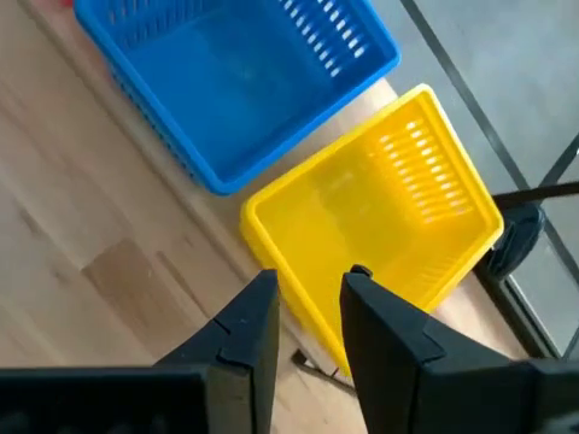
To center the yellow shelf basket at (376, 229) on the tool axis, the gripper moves 69mm right and 61mm down.
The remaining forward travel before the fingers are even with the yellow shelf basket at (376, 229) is 189mm.
